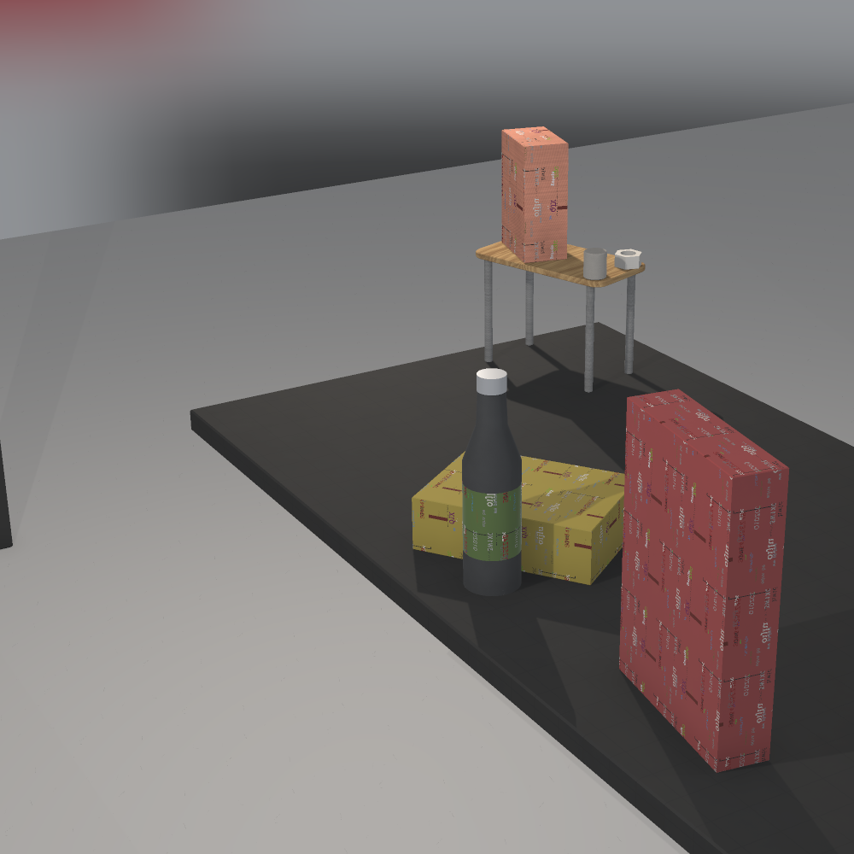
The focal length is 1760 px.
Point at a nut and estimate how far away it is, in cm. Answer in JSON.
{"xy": [628, 259], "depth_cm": 227.5}
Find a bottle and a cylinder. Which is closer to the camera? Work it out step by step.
Bottle: at (492, 494), depth ~ 174.8 cm
Cylinder: at (594, 264), depth ~ 223.2 cm
Depths: 174.8 < 223.2
Closer to the camera: bottle
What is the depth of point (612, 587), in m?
1.80
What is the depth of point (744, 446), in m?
1.44
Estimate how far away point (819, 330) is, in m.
5.03
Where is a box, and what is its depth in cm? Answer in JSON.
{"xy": [552, 517], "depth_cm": 181.6}
